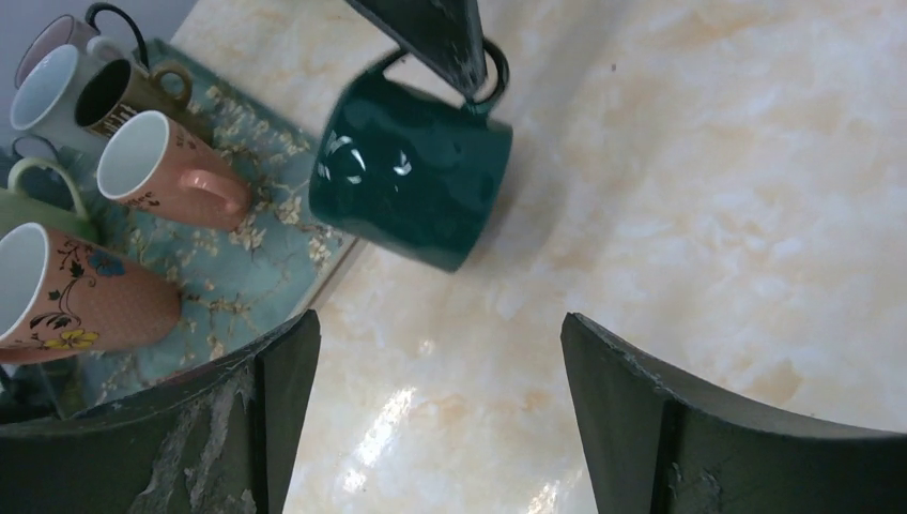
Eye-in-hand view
Q1. After turning the printed photo 360 degrees, which side of the brown mug at pixel [124, 91] is the dark green mug at pixel [414, 152] on, left or right?
A1. right

Q2. After swapping the brown mug at pixel [124, 91] with the dark green mug at pixel [414, 152], is the brown mug at pixel [124, 91] on the right or left side of the dark green mug at pixel [414, 152], as seen by the camera?
A2. right

Q3. If this photo were flipped top-to-bottom, on which side would the blossom-patterned teal tray at pixel [250, 272] appear, right or left?
A3. left

Q4. With only the camera's flash lighting them and equally reflective surfaces, which should I tell someone will look brighter, the brown mug at pixel [124, 91] or the dark green mug at pixel [414, 152]?
A4. the dark green mug

